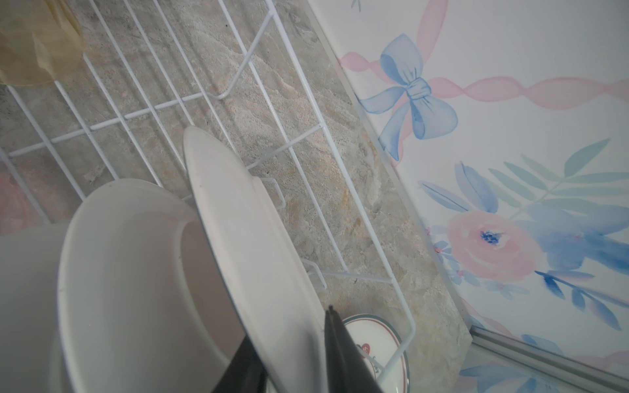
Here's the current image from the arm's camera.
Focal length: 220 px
Question: how far the round white teal-rimmed plate near <374, 334> from gripper fingers
[centimetres] Round it.
Answer: 30 centimetres

Question: What move do the gripper fingers need, in their own frame, to reach the dish rack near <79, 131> in centimetres? Round it.
Answer: left 19 centimetres, up 5 centimetres and forward 14 centimetres

